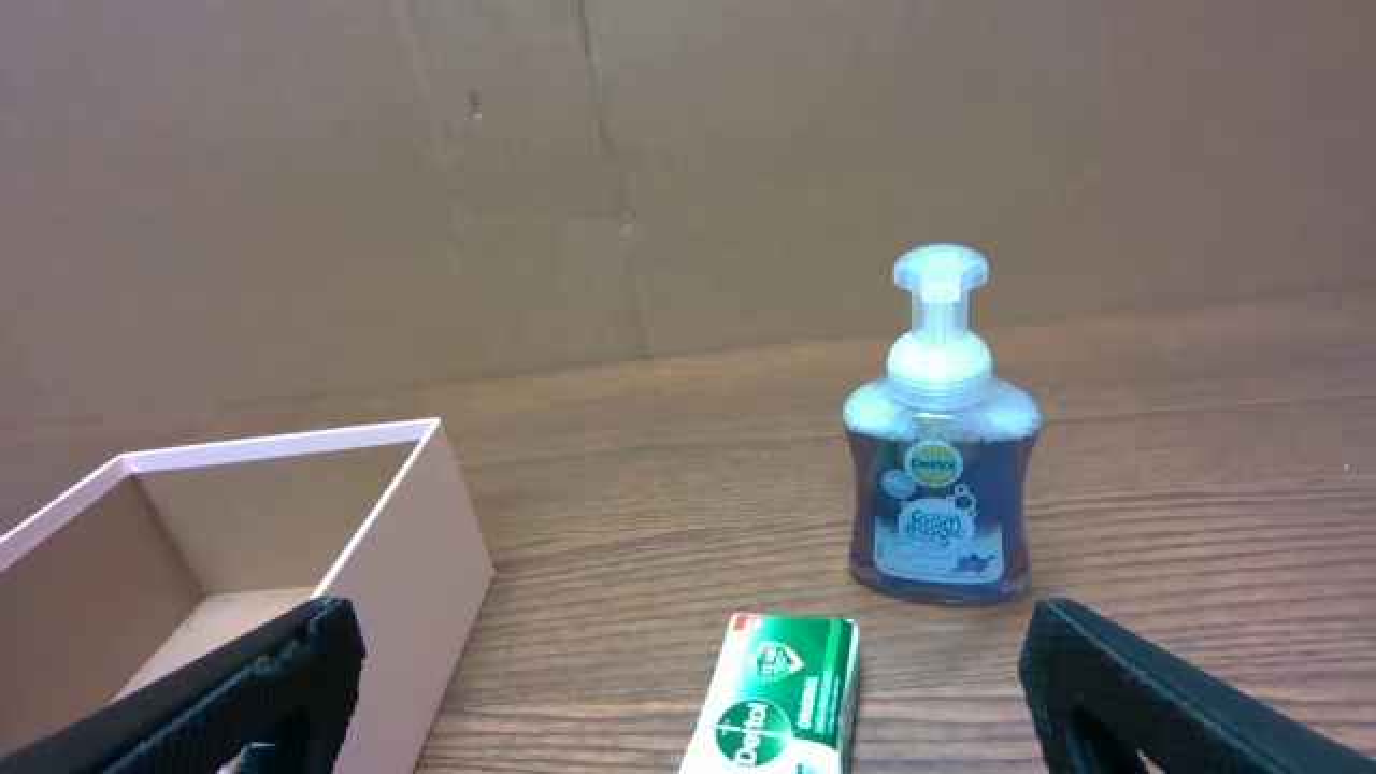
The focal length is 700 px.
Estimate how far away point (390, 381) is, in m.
0.675
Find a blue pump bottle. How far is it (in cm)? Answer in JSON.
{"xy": [942, 465], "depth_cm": 28.4}
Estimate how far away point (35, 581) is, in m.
0.316
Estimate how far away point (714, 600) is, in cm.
35.7
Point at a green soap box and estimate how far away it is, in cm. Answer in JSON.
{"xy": [783, 693], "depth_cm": 26.1}
